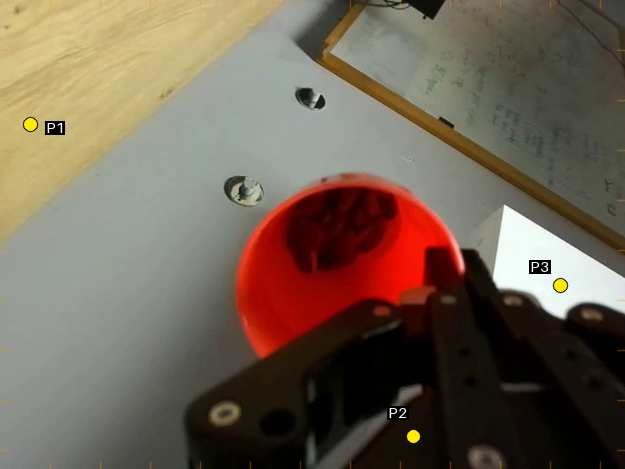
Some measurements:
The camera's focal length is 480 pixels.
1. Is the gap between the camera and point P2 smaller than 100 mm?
Yes.
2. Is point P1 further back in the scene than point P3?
No.
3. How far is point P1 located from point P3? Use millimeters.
646 mm.
